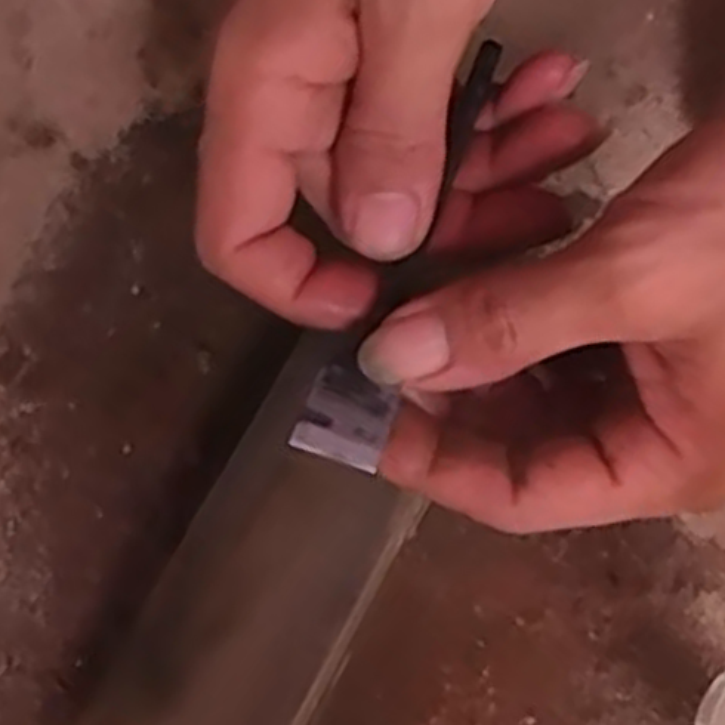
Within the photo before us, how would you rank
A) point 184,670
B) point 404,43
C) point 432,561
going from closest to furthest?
point 404,43, point 184,670, point 432,561

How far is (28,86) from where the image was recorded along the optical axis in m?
0.44

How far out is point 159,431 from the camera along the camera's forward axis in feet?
1.24

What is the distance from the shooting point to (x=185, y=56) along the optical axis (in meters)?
0.44

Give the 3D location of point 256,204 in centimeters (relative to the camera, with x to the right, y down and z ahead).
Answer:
(-2.6, -3.8, 26.0)

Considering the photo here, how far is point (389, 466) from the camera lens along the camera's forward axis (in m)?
0.26

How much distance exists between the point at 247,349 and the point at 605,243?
0.18 m

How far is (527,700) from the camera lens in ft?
1.12

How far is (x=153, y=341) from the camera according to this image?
0.39 m

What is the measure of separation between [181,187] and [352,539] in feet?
0.53

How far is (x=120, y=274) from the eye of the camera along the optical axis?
1.323 feet

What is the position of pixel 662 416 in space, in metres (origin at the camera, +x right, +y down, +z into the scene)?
(0.068, 0.012, 0.241)

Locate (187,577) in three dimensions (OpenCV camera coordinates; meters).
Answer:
(-0.054, 0.067, 0.332)

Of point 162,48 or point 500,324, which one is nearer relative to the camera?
point 500,324

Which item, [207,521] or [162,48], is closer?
[207,521]

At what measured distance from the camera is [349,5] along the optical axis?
245 mm

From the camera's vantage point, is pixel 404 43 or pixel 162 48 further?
pixel 162 48

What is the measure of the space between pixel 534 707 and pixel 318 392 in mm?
147

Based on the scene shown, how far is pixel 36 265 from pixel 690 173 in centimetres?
26.3

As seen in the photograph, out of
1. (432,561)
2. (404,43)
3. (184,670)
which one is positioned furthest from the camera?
(432,561)

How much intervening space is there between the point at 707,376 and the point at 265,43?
12.4 centimetres

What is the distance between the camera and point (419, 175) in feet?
0.87

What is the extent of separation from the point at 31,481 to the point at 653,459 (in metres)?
0.23
